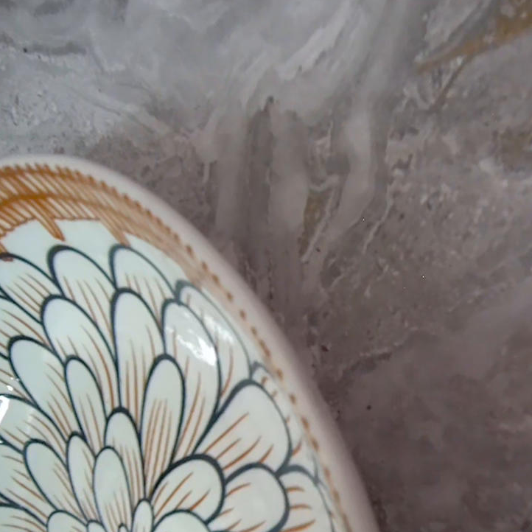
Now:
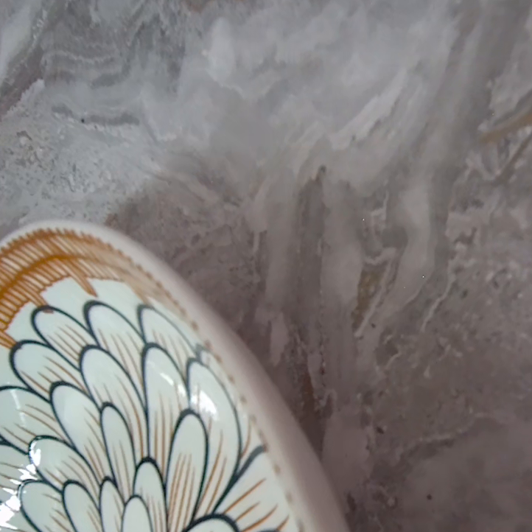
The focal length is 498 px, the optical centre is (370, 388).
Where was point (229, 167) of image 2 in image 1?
[179, 98]
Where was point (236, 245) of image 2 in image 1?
[186, 177]
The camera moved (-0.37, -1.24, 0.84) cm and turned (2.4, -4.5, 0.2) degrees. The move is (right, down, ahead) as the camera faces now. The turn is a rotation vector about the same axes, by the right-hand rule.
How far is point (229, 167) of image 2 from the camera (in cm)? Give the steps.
Match in image 1: (179, 98)
Lens distortion: small, but non-square pixels can throw off triangulation
Depth ~ 13.3 cm
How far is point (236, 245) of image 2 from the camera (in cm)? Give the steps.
Match in image 1: (186, 177)
Lens distortion: small, but non-square pixels can throw off triangulation
Depth ~ 13.3 cm
